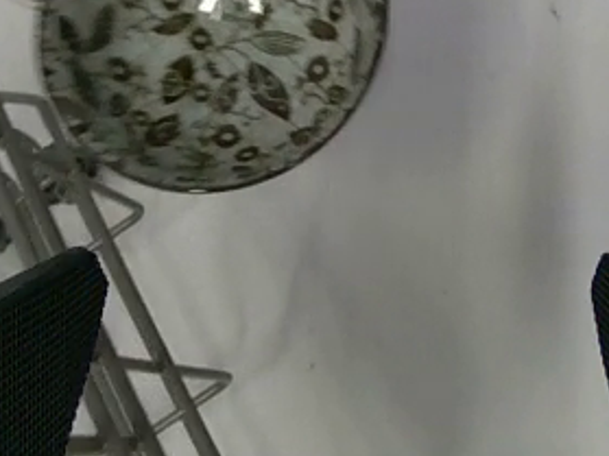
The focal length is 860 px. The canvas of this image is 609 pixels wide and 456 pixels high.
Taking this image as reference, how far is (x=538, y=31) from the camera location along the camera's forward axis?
15.00 inches

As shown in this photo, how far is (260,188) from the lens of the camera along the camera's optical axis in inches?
16.25

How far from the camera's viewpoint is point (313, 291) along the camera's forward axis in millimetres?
394

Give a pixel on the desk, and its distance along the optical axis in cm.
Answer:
[557, 77], 37.4 cm

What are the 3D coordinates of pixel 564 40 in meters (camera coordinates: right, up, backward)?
(0.118, 0.085, -0.375)

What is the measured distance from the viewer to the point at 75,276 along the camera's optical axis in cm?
14.0

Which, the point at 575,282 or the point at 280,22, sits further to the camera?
the point at 575,282

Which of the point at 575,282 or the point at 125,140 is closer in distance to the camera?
the point at 125,140

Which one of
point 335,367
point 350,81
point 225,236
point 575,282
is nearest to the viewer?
point 350,81

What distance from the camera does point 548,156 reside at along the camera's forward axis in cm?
36.8

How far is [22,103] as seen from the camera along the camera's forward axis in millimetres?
467

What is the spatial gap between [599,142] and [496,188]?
0.049 metres

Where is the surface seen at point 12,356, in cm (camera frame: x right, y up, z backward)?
(-3.9, -1.7, -11.9)

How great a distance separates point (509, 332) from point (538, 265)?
3.1 centimetres

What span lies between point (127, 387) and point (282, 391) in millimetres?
136

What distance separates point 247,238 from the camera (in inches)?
16.15

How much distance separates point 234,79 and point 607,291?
8.07 inches

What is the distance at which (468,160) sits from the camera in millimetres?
380
